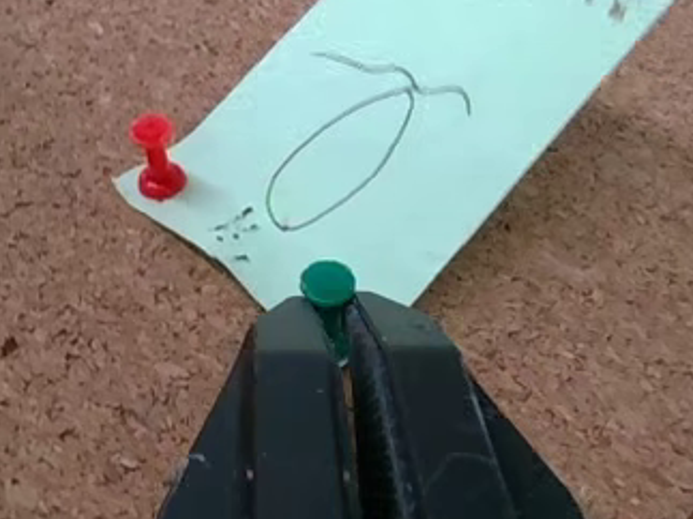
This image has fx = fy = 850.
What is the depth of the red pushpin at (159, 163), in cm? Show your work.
Physical size ≈ 1.4 cm
Edge pixels: (153, 115), (164, 200)
Apparent size = √((164 - 153)² + (200 - 115)²) = 86 px
Depth = focal length × physical size / apparent size = 850 × 1.4 / 86 = 13.8 cm
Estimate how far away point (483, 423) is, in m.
0.07
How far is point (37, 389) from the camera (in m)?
0.11
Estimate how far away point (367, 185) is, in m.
0.13
